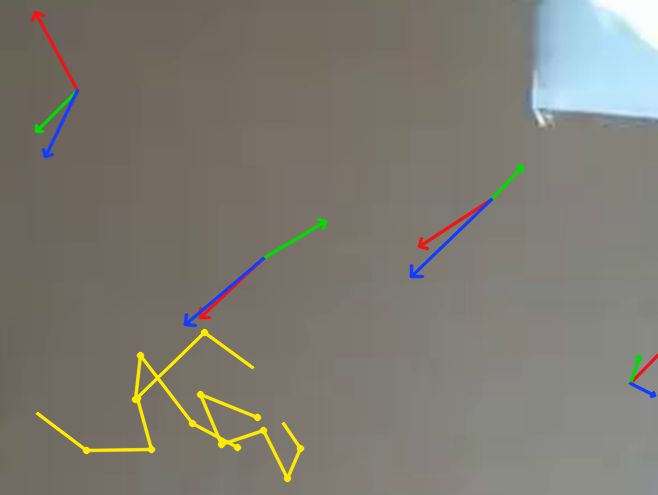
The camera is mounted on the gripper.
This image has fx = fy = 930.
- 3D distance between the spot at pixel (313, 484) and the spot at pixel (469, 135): 19.5 cm.
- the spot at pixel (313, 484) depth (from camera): 40.5 cm.
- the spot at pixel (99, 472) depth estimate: 41.4 cm.
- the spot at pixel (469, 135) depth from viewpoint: 48.2 cm.
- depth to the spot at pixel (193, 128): 49.2 cm.
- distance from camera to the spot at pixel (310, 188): 47.2 cm.
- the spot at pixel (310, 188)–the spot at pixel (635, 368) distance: 18.2 cm.
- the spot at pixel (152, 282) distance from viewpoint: 45.4 cm.
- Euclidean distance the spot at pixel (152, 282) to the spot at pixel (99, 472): 9.0 cm.
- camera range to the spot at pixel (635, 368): 41.9 cm.
